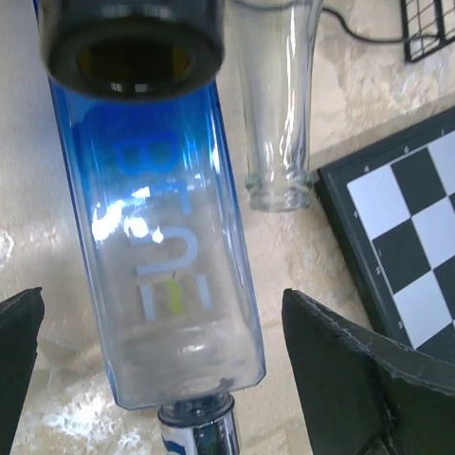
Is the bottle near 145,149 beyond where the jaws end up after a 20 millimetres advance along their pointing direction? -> Yes
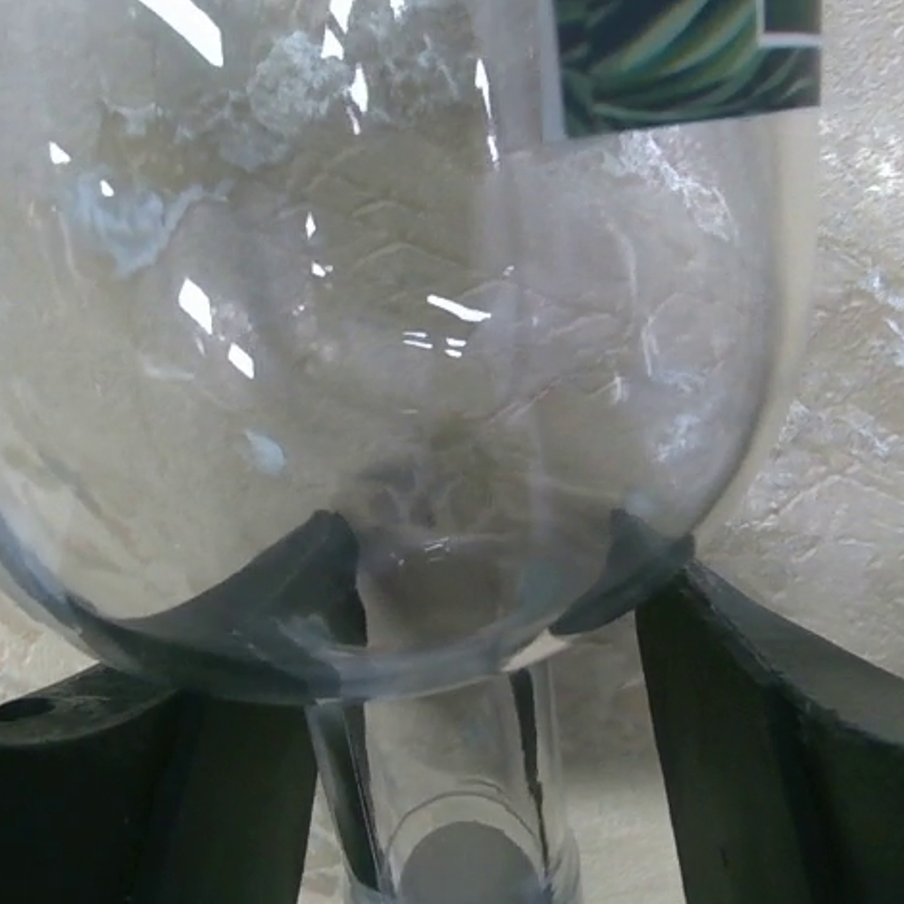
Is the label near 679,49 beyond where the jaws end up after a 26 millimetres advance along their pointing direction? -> Yes
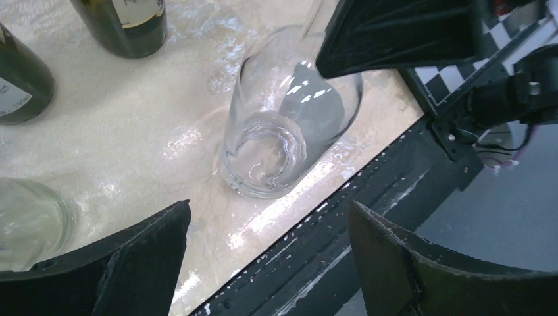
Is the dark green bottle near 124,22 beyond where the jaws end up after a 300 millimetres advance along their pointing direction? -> No
